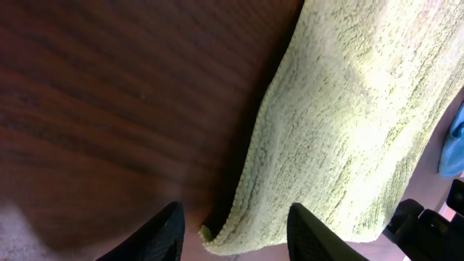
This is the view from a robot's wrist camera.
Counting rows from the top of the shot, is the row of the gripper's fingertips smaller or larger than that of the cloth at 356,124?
larger
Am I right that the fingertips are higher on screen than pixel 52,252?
yes
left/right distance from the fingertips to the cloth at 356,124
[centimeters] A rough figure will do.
right: 9 cm
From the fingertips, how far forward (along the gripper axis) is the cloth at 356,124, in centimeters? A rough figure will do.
8 cm
